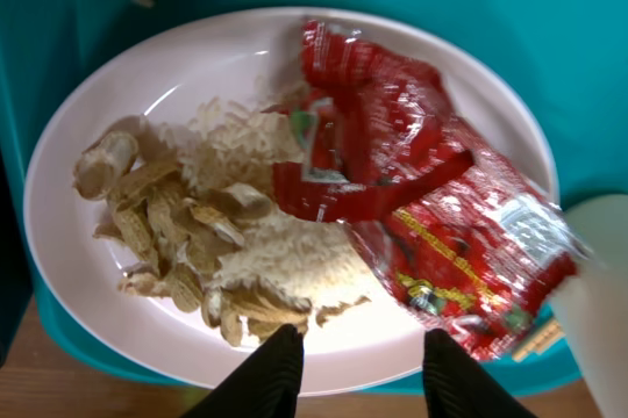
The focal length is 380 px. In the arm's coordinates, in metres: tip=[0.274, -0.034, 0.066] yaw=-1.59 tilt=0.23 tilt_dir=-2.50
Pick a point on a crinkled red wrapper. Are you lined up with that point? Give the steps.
Crinkled red wrapper: pixel (462, 238)
Where the gripper would land: (347, 253)
Offset right in the picture: about 0.036 m
Offset up in the picture: about 0.005 m
Picture right, in the arm's axes = (cos(yaw), sin(yaw)) = (cos(-1.59), sin(-1.59)) = (-0.019, -1.000)
Picture up, in the arm's axes = (-sin(yaw), cos(yaw)) = (1.000, -0.019)
Move = offset right * picture right + offset up * picture up = 0.036 * (-0.019, -1.000) + 0.005 * (1.000, -0.019) = (0.004, -0.036) m
New position = tip + move = (0.274, -0.034) + (0.004, -0.036) = (0.278, -0.070) m
Distance to move = sqrt(0.004^2 + (-0.036)^2) = 0.036 m
Lined up (within 0.02 m)? 0.036 >= 0.02, so no
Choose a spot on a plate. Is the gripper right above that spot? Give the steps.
Plate: pixel (225, 57)
Where the gripper would land: (347, 253)
Offset right in the picture: about -0.031 m
Offset up in the picture: about 0.055 m
Picture right, in the arm's axes = (cos(yaw), sin(yaw)) = (cos(-1.59), sin(-1.59)) = (-0.019, -1.000)
Picture up, in the arm's axes = (-sin(yaw), cos(yaw)) = (1.000, -0.019)
Move = offset right * picture right + offset up * picture up = -0.031 * (-0.019, -1.000) + 0.055 * (1.000, -0.019) = (0.056, 0.030) m
New position = tip + move = (0.274, -0.034) + (0.056, 0.030) = (0.330, -0.004) m
Distance to move = sqrt(0.056^2 + 0.030^2) = 0.064 m
Lined up (within 0.02 m)? 0.064 >= 0.02, so no
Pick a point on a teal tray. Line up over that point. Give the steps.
Teal tray: pixel (616, 67)
Where the gripper would land: (347, 253)
Offset right in the picture: about 0.098 m
Offset up in the picture: about 0.047 m
Picture right, in the arm's axes = (cos(yaw), sin(yaw)) = (cos(-1.59), sin(-1.59)) = (-0.019, -1.000)
Picture up, in the arm's axes = (-sin(yaw), cos(yaw)) = (1.000, -0.019)
Move = offset right * picture right + offset up * picture up = 0.098 * (-0.019, -1.000) + 0.047 * (1.000, -0.019) = (0.045, -0.099) m
New position = tip + move = (0.274, -0.034) + (0.045, -0.099) = (0.319, -0.133) m
Distance to move = sqrt(0.045^2 + (-0.099)^2) = 0.109 m
Lined up before moving (within 0.02 m)? 0.109 >= 0.02, so no
